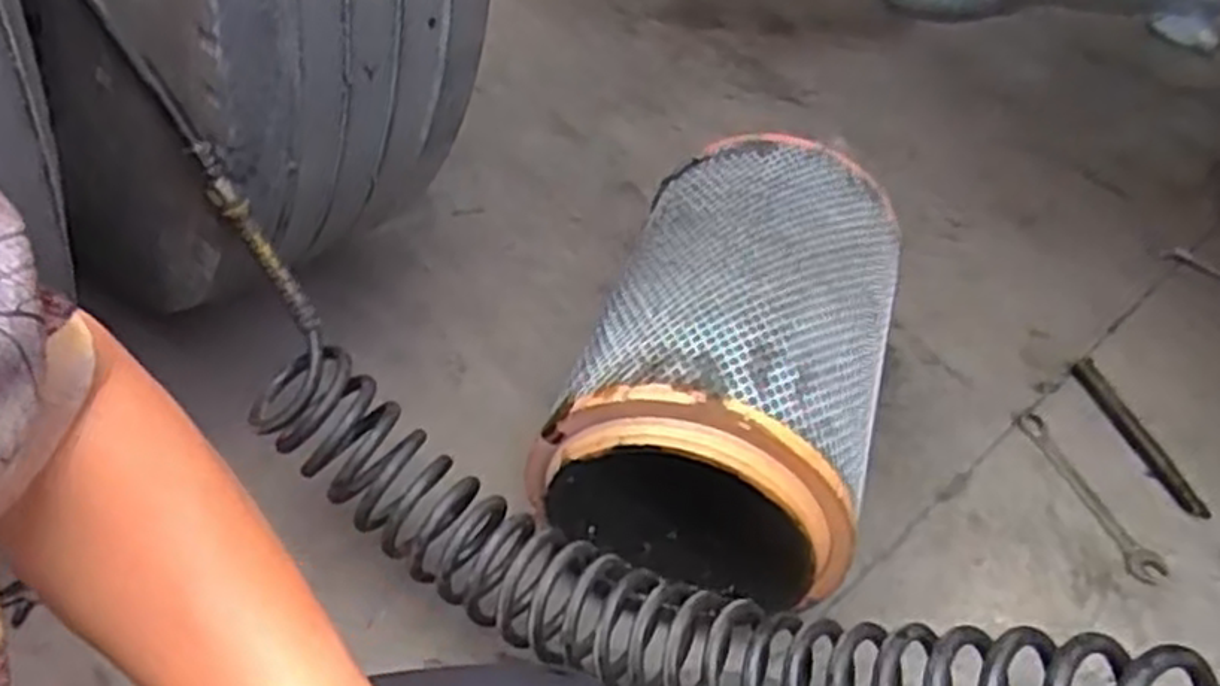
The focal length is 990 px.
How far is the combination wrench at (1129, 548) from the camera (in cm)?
105.6
